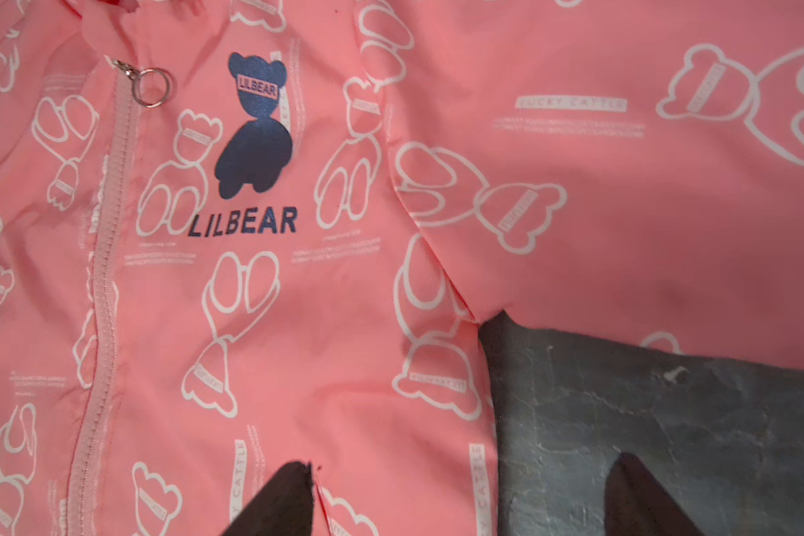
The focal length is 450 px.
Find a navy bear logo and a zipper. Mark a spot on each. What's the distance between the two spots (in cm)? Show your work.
Navy bear logo: pixel (253, 159), depth ≈ 22.3 cm
Zipper: pixel (87, 458), depth ≈ 22.3 cm
Offset across the image ≈ 16.1 cm
Depth offset = 22.3 - 22.3 = 0.0 cm
Total distance = sqrt(offset across the image^2 + depth offset^2) = sqrt(16.1^2 + 0.0^2) = 16.1 cm
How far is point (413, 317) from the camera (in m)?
0.17
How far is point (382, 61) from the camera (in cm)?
19.6
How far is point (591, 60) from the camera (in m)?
0.18
